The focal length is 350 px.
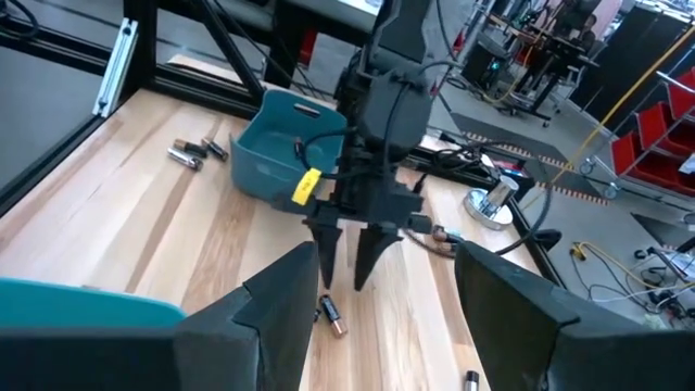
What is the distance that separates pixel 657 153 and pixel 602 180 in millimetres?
501

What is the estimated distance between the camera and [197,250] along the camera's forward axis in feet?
1.299

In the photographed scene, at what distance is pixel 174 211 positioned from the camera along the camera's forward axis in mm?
424

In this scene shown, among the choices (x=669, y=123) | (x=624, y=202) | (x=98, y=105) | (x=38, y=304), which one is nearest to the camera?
(x=38, y=304)

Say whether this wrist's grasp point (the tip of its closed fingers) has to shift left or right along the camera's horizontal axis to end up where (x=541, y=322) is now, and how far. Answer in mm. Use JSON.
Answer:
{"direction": "right", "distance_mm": 24}

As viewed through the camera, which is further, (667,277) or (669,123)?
(669,123)

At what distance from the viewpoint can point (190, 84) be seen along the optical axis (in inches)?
24.71

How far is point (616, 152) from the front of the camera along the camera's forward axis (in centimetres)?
358.9

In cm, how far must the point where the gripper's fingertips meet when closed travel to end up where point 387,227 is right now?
28.9

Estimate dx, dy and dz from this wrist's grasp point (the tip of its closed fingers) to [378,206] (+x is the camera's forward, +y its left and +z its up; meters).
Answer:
(0.237, -0.014, 0.009)

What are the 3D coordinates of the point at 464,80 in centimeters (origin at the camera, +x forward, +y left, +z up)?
(471.1, -149.1, 156.3)

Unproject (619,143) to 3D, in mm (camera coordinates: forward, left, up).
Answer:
(3582, -2744, 548)

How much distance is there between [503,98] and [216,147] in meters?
4.726

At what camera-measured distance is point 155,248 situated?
37.8cm

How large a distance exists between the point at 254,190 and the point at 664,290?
10.124ft

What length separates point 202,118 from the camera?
1.924 feet

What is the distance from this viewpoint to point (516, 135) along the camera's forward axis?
3.858 metres

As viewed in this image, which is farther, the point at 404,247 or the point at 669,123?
the point at 669,123

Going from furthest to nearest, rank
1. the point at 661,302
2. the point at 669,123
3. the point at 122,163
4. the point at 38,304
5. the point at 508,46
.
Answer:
the point at 508,46
the point at 669,123
the point at 661,302
the point at 122,163
the point at 38,304

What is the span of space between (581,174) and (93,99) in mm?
4288

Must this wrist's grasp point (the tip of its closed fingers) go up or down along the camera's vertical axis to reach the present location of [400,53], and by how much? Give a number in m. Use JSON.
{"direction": "up", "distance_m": 0.173}

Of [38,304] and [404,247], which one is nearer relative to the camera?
[38,304]

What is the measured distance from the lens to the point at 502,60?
14.932 ft

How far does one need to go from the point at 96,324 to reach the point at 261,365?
27.3 centimetres

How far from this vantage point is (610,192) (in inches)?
137.33

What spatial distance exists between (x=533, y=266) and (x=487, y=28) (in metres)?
4.982

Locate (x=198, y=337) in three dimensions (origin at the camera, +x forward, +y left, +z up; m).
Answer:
(0.043, 0.019, -0.017)
